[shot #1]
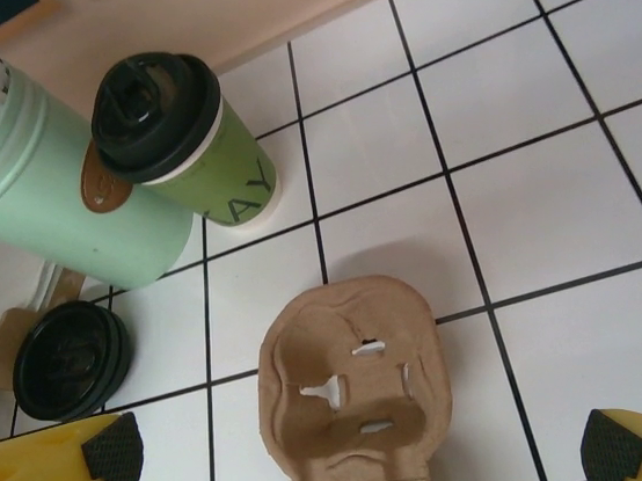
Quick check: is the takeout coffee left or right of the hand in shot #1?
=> Left.
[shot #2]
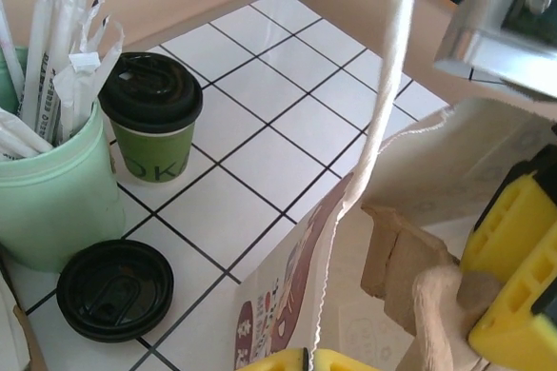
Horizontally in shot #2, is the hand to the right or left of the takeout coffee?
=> Right.
